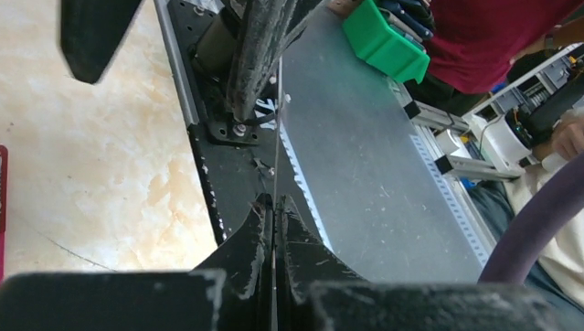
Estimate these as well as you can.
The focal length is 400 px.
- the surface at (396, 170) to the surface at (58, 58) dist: 47 cm
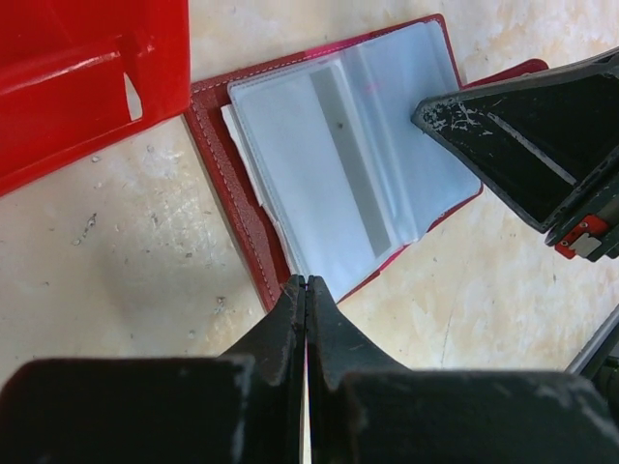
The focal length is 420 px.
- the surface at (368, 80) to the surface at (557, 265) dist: 24 cm
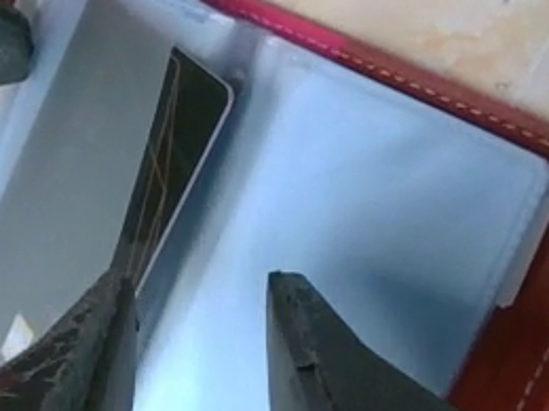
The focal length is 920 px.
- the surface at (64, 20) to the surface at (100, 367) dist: 12 cm
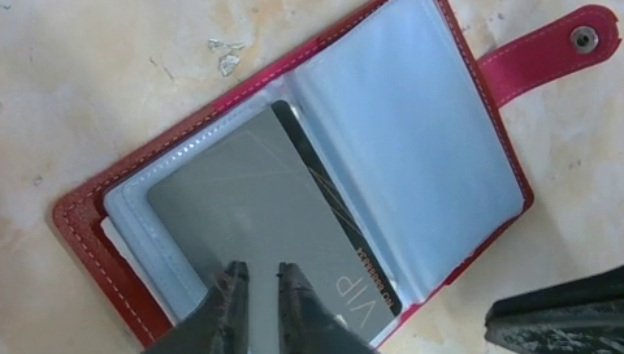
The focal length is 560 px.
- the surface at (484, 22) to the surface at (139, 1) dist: 14 cm
